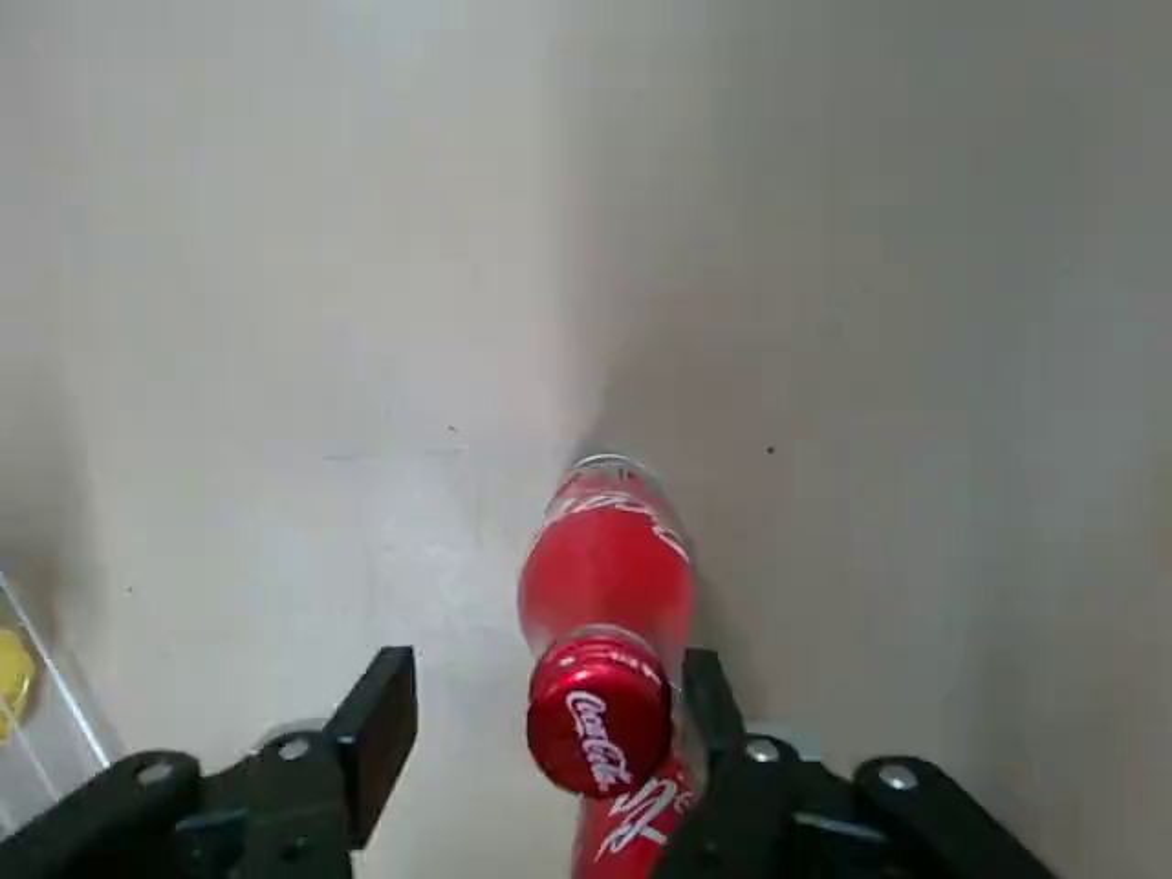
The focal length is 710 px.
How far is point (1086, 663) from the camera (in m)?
0.31
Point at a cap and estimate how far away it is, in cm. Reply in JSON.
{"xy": [599, 691], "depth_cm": 12.9}
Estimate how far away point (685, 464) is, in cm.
31.0
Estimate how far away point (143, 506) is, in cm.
32.5
